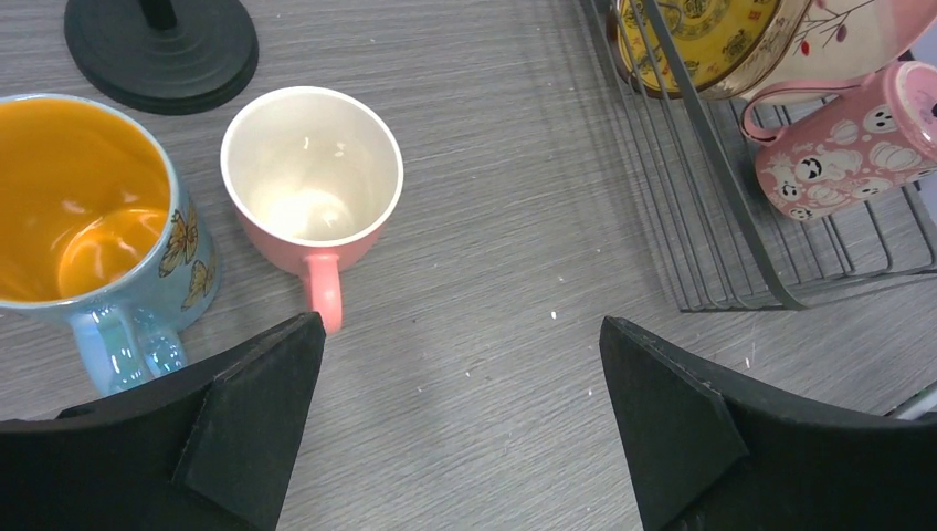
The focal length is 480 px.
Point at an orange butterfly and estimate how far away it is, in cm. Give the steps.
Location: (183, 237)
Opposite edges: (174, 269), (192, 203)
Apparent size = √((192 − 174)² + (269 − 203)²) = 68 px
Actual size ≈ 3.0 cm
Distance from the camera = focal length × actual size ÷ apparent size = 480 × 3.0 ÷ 68 = 21.2 cm
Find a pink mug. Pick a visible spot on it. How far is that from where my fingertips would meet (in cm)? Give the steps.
Where the fingertips would meet: pixel (458, 325), depth ≈ 14.9 cm
Pink mug: pixel (856, 149), depth ≈ 35.6 cm
Forward = object depth − fingertip depth = 35.6 − 14.9 = 20.7 cm
Right of the fingertips ≈ 29.7 cm
Down from the fingertips ≈ -10.6 cm
Distance = √(forward² + right² + down²) = √(20.7² + 29.7² + (-10.6)²) = 37.7 cm
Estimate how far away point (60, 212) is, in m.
0.239
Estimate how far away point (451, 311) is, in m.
0.333
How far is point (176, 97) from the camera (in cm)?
29.8
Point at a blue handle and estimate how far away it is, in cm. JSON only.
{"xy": [132, 351], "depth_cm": 18.2}
